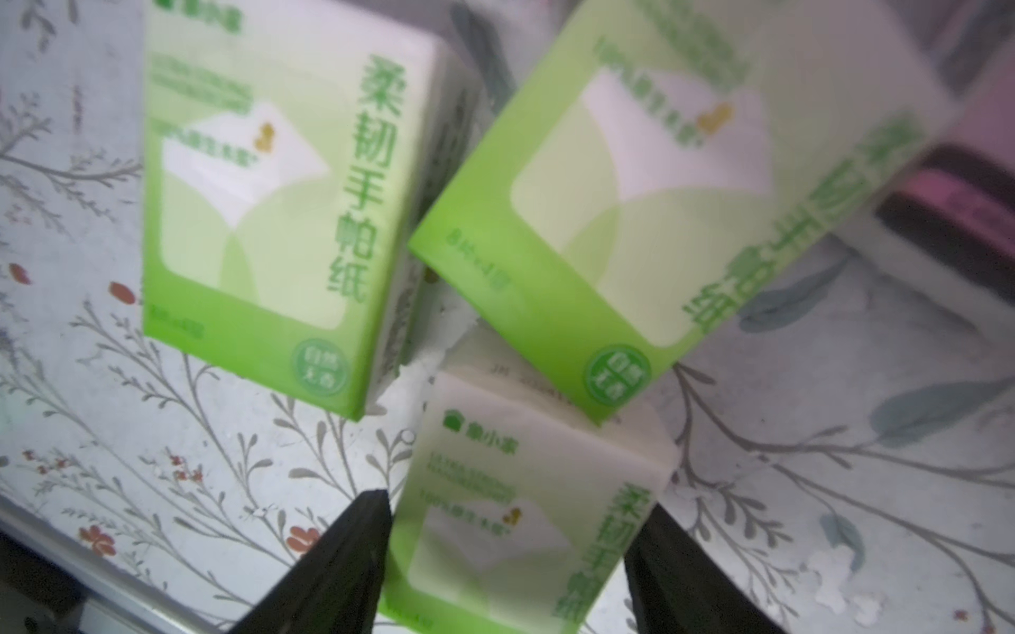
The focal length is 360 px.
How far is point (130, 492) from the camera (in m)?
0.132
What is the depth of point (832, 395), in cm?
9.0
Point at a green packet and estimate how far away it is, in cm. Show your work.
Pixel: (522, 516)
Edges: (412, 458), (618, 563)
Size in pixels = sqrt((618 - 412)**2 + (563 - 458)**2) = 231 px
Actual size ~ 5.0 cm
Distance = focal length * actual size / size in pixels = 360 * 5.0 / 231 = 7.8 cm
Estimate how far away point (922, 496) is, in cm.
9.4
